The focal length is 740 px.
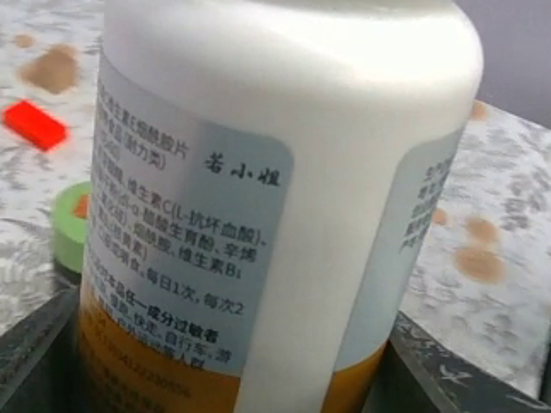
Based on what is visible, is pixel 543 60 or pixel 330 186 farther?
pixel 543 60

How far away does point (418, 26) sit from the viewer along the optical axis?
81 millimetres

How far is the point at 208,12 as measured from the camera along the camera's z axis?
78mm

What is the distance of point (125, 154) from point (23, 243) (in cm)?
44.3

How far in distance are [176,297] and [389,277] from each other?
28mm

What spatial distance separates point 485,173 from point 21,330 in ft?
1.986

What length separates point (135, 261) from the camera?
0.308ft

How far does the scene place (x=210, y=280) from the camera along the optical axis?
90 mm

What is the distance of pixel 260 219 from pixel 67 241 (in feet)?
1.026

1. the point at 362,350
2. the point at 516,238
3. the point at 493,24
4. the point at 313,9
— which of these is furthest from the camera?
the point at 493,24

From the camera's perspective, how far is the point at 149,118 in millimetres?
84

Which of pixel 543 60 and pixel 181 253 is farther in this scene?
pixel 543 60

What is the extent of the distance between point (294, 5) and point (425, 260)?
516mm

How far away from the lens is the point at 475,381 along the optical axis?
0.321ft

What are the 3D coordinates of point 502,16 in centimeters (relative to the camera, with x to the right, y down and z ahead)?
(22.4, -18.9, 74.4)

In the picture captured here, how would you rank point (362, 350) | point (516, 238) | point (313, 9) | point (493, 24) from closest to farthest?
1. point (313, 9)
2. point (362, 350)
3. point (516, 238)
4. point (493, 24)

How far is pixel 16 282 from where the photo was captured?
477 mm

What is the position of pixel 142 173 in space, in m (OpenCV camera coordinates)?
(-0.016, -0.004, 0.088)

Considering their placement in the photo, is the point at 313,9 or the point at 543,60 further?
the point at 543,60

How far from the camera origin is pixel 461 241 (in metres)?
0.600

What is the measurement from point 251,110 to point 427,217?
3.2 cm

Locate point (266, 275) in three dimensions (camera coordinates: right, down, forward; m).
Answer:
(-0.001, 0.008, 0.089)

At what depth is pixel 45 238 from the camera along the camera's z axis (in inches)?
20.06
